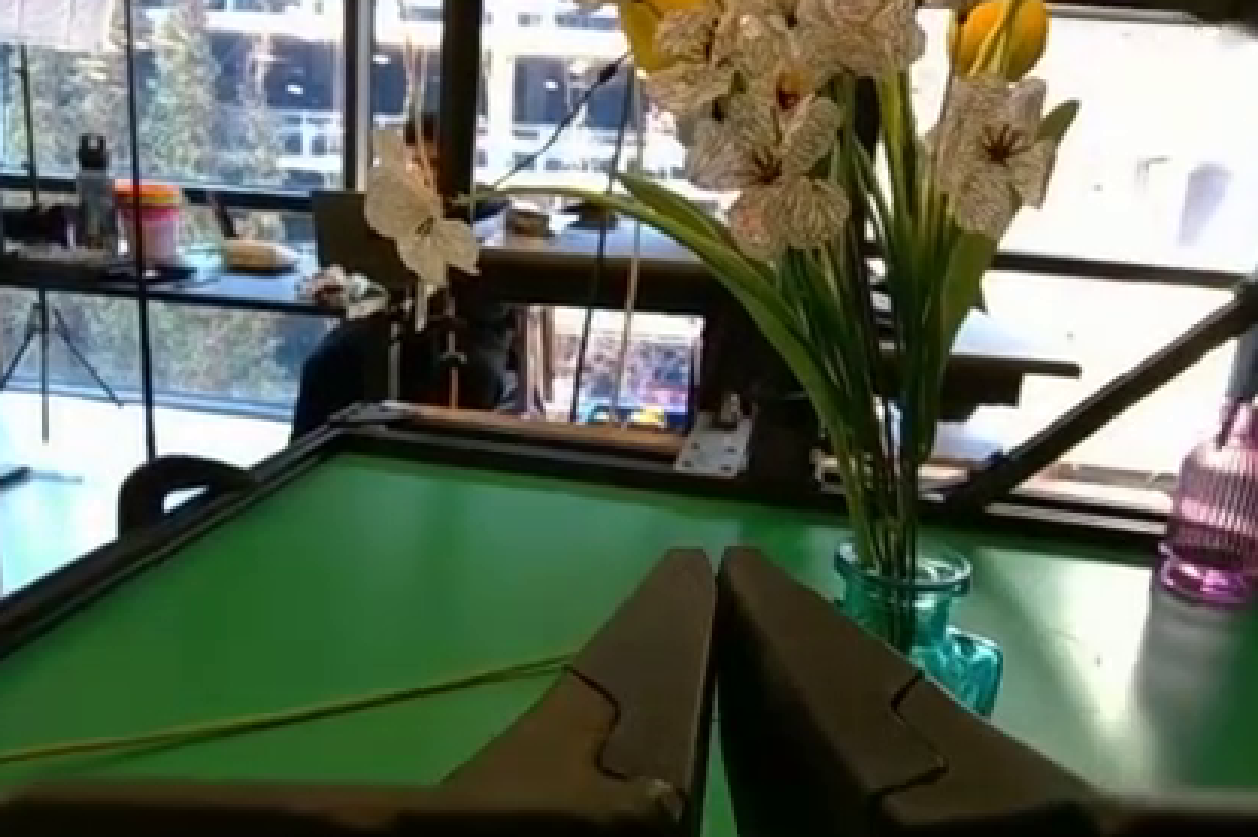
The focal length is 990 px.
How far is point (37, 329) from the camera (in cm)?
344.1
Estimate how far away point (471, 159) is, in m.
1.163
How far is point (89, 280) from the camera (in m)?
2.045
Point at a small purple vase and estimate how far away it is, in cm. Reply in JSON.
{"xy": [1223, 498], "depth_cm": 63.9}
